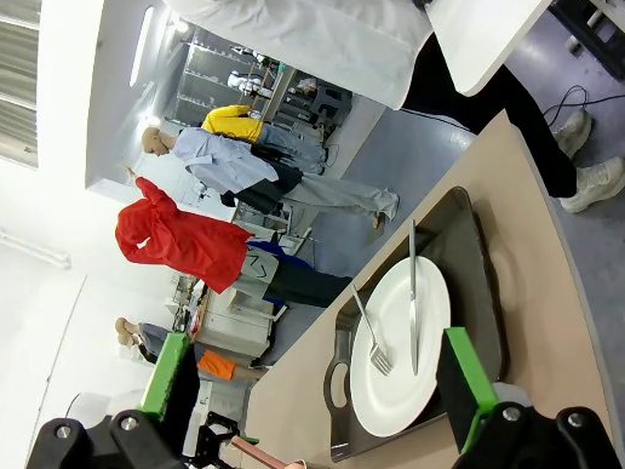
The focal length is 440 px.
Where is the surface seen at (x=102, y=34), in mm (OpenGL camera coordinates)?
(-1908, 1783, -3351)

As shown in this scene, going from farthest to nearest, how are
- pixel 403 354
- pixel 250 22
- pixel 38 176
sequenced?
pixel 38 176
pixel 250 22
pixel 403 354

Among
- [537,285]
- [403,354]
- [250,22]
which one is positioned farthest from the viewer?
[250,22]

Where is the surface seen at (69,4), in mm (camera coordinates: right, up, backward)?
(-2134, 1981, -3030)

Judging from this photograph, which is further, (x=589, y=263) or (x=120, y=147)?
(x=120, y=147)

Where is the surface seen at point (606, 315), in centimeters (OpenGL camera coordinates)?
(91.6, -26.0, -114.1)

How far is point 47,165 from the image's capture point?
4.406 metres

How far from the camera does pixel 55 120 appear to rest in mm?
3981

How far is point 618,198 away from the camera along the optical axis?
1210mm

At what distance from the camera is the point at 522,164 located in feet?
1.596

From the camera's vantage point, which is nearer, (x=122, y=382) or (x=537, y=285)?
(x=537, y=285)

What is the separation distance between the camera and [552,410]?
33.3 centimetres

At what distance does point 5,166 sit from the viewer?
167.92 inches

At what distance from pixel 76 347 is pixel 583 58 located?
5117 millimetres

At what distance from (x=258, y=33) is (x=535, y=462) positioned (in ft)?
3.079

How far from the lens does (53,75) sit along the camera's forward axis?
358.9cm

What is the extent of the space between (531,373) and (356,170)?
11.512 feet

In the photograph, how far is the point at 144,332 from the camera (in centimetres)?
419.7

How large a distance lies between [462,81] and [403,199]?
207.5 cm

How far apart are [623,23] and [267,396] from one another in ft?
4.064

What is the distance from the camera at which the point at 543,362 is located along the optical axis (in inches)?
14.39

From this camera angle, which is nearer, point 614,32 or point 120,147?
point 614,32

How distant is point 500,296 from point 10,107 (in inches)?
216.16
